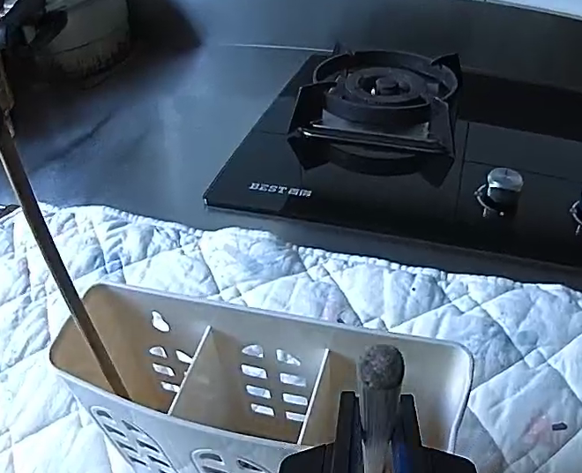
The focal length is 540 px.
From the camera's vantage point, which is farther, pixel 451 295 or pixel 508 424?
pixel 451 295

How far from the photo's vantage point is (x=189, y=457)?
24.2 cm

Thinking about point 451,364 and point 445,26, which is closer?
point 451,364

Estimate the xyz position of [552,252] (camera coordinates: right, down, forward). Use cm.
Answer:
(26.2, 1.4, 50.2)

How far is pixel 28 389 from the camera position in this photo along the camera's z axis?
0.396 m

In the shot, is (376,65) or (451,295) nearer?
(451,295)

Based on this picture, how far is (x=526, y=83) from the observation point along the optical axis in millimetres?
795

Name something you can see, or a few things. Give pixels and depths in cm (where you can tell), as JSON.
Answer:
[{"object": "white quilted cloth", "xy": [546, 380], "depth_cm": 36.3}, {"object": "pot", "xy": [70, 10], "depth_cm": 80.1}, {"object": "black two-burner gas hob", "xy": [503, 168], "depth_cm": 56.4}, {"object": "cream slotted utensil holder", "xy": [212, 380], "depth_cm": 27.7}, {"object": "round wooden stick", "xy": [381, 389]}]

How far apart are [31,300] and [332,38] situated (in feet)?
2.157

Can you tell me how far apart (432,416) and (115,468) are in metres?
0.230

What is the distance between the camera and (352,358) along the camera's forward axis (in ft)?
0.828

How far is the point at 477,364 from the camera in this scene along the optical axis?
0.383 metres

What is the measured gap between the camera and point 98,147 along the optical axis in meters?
0.718

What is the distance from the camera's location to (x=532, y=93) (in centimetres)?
77.1

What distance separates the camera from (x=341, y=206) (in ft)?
1.888

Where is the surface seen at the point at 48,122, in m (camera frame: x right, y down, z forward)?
(-0.390, -0.184, 0.796)

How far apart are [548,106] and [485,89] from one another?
102 millimetres

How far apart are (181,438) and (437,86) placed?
1.917ft
